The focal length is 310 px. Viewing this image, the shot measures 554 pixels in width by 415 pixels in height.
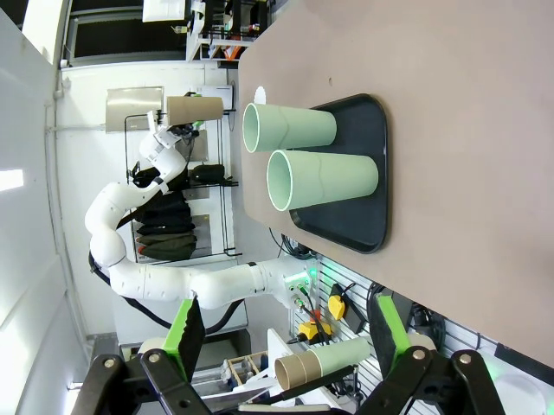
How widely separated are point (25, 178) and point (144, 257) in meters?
1.849

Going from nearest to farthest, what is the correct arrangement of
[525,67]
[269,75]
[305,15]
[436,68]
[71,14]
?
[525,67]
[436,68]
[305,15]
[269,75]
[71,14]

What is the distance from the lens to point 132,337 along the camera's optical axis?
392.9 centimetres

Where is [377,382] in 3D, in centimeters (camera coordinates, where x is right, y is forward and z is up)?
(26.9, 74.3, -45.4)

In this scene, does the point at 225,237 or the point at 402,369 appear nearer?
the point at 402,369

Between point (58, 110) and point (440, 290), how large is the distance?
4.643 m

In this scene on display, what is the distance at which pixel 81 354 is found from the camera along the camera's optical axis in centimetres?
368.8

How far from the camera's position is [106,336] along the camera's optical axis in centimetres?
402.2

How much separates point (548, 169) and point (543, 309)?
146 mm

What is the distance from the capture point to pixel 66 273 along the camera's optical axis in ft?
11.744

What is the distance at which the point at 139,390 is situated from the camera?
121 mm

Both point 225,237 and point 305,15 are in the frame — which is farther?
point 225,237

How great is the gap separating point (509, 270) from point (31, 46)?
4160 millimetres

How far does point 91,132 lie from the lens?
357.0 cm

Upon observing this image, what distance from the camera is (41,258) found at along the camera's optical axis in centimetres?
298.2

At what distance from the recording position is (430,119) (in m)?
0.366

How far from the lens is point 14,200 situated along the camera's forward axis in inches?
94.07

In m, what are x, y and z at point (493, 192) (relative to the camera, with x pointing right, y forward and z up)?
(0.241, 0.294, 0.026)

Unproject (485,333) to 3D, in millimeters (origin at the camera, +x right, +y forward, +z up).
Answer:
(254, 309, -145)

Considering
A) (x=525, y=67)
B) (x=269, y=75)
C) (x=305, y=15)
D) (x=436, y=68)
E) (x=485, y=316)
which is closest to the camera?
(x=525, y=67)

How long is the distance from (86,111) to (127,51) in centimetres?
101.4

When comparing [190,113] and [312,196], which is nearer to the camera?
[312,196]

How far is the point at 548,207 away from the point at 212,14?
3106 mm
